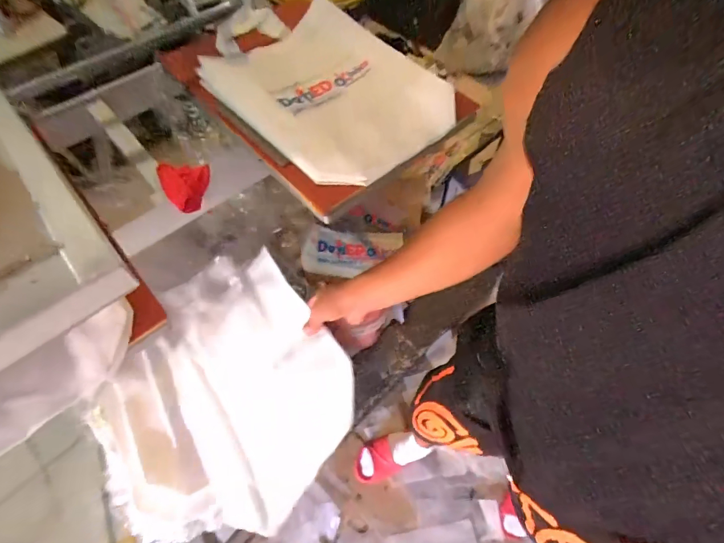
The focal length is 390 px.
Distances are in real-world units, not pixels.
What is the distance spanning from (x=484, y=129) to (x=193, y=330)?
1.168 m

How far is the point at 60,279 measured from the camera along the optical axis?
1.412ft

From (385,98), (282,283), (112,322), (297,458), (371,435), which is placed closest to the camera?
(112,322)

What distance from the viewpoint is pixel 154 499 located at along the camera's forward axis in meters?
0.744

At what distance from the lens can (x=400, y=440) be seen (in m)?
1.206

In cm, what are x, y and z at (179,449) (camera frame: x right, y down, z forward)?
(-37.7, 36.7, 80.6)

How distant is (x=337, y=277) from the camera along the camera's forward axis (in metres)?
1.040

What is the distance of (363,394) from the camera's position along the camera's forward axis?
1335 millimetres

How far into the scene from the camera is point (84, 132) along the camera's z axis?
100.6 centimetres

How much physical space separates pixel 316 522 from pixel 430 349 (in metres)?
0.661

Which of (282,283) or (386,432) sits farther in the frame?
(386,432)

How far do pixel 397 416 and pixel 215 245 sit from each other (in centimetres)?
83.1

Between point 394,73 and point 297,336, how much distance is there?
641mm

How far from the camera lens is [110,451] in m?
0.803

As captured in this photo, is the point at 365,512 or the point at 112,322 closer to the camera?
the point at 112,322

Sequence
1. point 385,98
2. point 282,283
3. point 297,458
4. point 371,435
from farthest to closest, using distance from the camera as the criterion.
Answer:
point 371,435 → point 385,98 → point 282,283 → point 297,458

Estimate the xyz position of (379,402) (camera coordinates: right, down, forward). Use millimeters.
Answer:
(62, 454, 1346)

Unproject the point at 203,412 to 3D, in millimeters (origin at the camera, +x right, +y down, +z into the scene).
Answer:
(-304, 270, 747)

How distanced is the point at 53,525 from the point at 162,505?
2.208ft

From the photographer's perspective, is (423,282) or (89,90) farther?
(89,90)

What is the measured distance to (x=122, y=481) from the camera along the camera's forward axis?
0.782 metres

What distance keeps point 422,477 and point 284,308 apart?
0.879 m

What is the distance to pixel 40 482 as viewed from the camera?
1.140m
